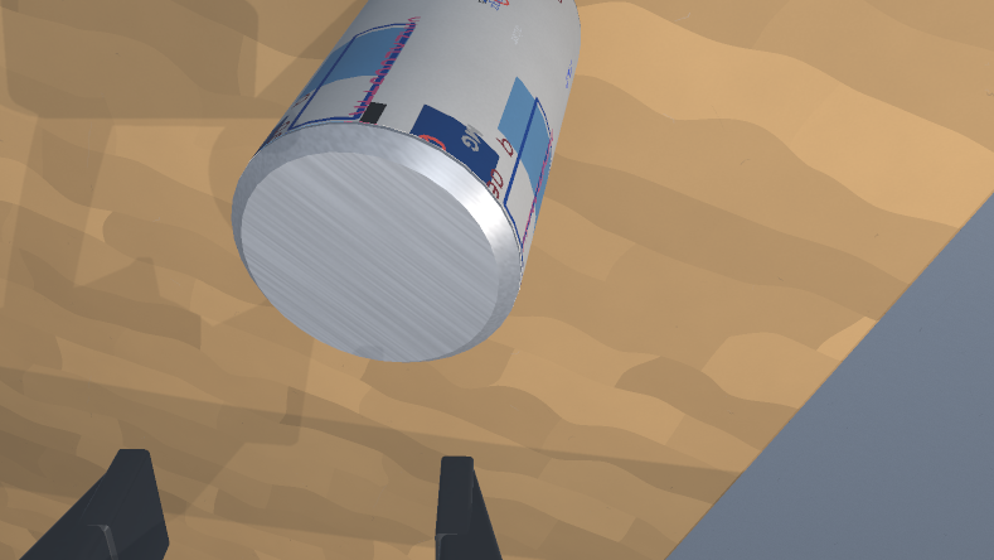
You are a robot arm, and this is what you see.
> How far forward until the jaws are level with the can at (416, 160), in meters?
approx. 0.059 meters
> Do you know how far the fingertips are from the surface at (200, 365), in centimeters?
approx. 30.4 centimeters
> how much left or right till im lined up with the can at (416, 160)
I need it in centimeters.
right 1.4 centimeters
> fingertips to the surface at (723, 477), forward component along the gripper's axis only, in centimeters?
approx. 20.1 centimeters
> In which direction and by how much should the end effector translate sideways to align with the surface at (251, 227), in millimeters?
left 23 millimeters
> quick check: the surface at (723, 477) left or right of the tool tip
right
